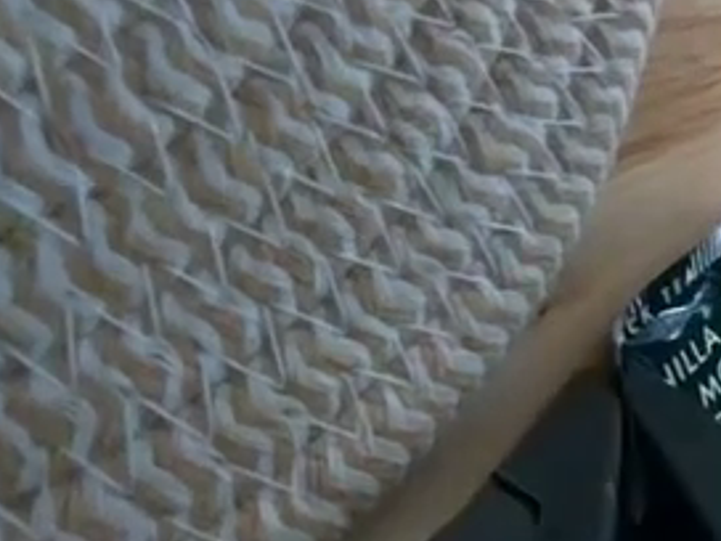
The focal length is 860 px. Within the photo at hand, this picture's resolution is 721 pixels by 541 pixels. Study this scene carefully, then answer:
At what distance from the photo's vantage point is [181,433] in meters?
0.080

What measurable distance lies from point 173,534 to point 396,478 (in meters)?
0.022

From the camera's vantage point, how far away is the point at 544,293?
3.77 inches

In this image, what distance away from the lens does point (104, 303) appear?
77 mm

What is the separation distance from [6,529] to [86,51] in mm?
38

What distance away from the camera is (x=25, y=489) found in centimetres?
7.5

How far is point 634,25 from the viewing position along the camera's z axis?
100 mm

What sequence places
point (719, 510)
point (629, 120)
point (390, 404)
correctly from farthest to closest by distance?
point (629, 120), point (390, 404), point (719, 510)

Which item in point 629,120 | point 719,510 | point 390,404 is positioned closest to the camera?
point 719,510

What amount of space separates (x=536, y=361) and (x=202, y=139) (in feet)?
0.157

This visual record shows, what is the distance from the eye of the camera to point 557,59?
0.095 meters

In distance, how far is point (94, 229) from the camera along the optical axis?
0.249 ft

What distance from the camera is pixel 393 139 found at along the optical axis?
0.285ft

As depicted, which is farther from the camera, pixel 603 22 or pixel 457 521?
pixel 603 22

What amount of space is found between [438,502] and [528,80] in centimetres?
4.8

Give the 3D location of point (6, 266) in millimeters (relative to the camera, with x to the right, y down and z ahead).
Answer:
(-27, 0, 74)

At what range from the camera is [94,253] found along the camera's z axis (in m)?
0.076

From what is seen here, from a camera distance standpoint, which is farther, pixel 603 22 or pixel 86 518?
pixel 603 22

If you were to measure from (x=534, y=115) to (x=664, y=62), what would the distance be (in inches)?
1.19

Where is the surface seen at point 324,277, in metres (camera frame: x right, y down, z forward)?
(-0.003, 0.001, 0.084)

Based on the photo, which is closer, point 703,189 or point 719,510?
point 719,510

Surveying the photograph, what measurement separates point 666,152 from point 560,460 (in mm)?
54

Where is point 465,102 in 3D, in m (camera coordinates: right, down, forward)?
(0.011, -0.018, 0.090)
